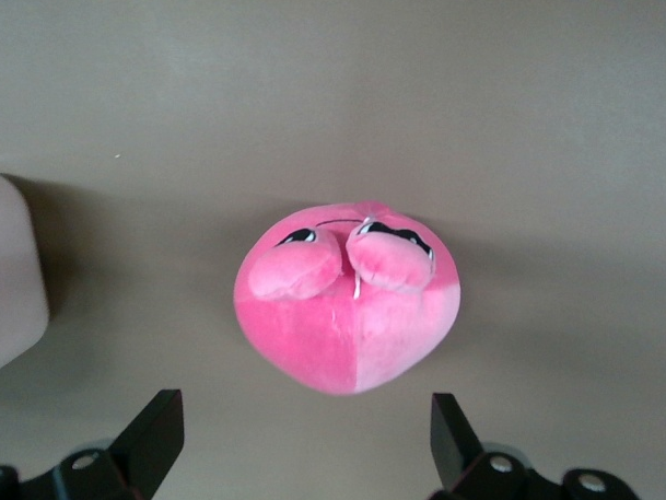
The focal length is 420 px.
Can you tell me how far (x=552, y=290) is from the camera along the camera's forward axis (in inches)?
15.69

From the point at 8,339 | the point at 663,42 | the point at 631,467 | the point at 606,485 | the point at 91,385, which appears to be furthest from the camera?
the point at 91,385

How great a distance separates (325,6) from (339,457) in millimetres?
455

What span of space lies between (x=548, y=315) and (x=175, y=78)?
16.49 inches

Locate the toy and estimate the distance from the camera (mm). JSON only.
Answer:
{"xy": [348, 303], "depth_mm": 281}

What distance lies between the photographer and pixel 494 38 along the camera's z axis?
35.3cm

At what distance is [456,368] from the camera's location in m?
0.43

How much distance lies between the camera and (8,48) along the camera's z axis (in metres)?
0.40

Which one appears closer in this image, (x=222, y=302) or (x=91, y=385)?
(x=222, y=302)

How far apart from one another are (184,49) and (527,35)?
11.86 inches

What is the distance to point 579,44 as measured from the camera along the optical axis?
0.35 metres

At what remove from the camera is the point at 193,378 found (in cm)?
46.6

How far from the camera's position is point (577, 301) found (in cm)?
39.8

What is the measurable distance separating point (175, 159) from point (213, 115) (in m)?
0.06

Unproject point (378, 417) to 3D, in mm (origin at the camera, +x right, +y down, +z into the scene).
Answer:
(49, 179, 452)

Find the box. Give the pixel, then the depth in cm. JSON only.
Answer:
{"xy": [9, 279], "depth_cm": 40.1}

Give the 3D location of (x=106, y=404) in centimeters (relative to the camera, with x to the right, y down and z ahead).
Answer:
(-26.1, 17.8, 48.8)

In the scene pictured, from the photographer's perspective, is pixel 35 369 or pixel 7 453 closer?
pixel 35 369

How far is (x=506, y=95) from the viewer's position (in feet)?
1.19
